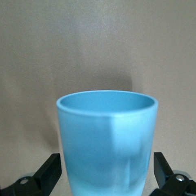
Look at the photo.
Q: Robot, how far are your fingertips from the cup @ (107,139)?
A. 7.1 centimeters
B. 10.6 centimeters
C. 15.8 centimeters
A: A
